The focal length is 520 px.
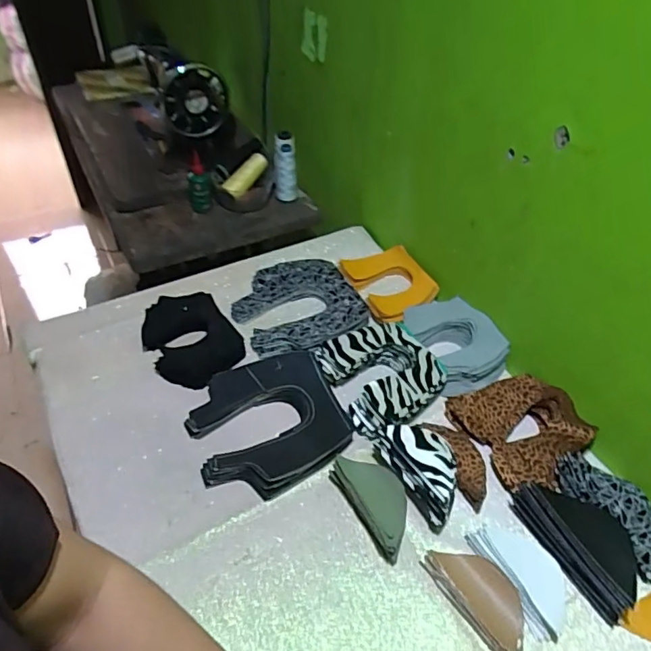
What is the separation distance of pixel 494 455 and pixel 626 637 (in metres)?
0.218

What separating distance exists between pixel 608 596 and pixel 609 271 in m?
0.348

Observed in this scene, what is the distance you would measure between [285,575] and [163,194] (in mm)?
760

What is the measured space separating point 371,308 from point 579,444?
35.1 centimetres

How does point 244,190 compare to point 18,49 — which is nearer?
point 244,190

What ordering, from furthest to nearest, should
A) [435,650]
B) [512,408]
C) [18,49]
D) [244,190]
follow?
[18,49], [244,190], [512,408], [435,650]

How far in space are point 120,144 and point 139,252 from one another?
0.333 metres

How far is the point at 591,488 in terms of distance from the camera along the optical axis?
61.4 centimetres

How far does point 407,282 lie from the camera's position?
2.909 feet

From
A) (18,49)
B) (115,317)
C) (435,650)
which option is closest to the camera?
(435,650)

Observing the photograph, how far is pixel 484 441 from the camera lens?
0.678 metres

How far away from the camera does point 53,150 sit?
7.697 ft

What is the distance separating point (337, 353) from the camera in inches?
28.83

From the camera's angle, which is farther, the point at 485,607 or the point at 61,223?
the point at 61,223

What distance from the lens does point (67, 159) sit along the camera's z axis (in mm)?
2269

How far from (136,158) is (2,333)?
94.9cm

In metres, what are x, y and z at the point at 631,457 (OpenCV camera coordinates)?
(0.371, 0.160, 0.636)

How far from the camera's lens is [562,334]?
0.682 meters

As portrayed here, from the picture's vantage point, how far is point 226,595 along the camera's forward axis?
544mm

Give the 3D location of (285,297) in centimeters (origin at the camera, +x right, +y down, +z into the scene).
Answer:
(-6.5, -4.5, 85.0)

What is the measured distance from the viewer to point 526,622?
1.754 feet

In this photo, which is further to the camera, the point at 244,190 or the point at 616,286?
the point at 244,190

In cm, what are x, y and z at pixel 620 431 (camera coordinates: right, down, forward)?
(36.0, 12.9, 63.9)
